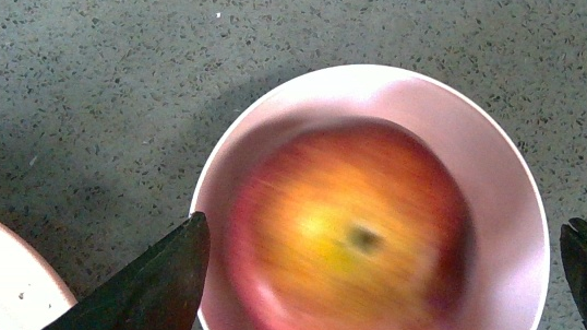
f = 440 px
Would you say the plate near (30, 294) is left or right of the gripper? Easy: left.
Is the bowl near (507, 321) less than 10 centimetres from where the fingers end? yes
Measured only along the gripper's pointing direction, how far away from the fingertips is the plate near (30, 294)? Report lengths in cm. Approx. 2.1 centimetres.
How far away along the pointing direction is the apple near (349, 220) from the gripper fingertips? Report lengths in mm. Close to 8 millimetres.
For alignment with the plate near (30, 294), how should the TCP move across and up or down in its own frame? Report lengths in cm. It's 11.2 centimetres left and 4.7 centimetres down.
